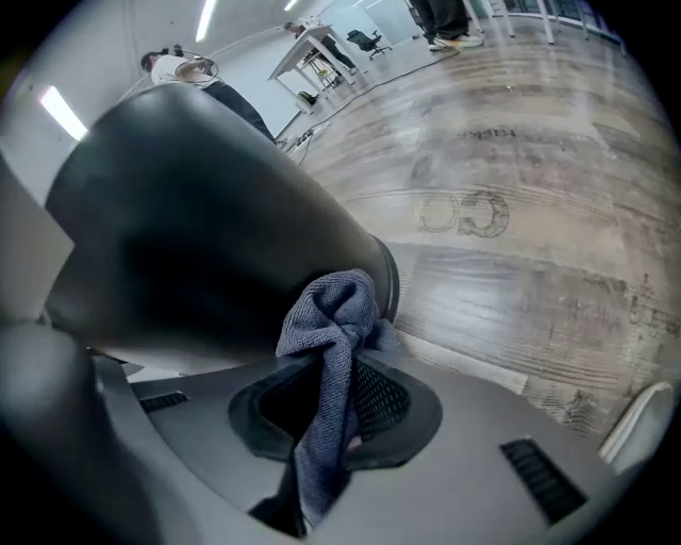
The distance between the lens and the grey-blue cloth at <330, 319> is 10.6 cm.
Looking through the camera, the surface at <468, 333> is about 12.2 cm away.
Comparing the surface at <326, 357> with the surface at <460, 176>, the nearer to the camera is the surface at <326, 357>.
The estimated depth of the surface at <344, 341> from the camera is 9.3 cm.
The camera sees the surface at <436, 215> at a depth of 18.3 cm.
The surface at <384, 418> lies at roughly 6.3 cm from the camera.
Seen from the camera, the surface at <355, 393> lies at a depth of 9.3 cm.
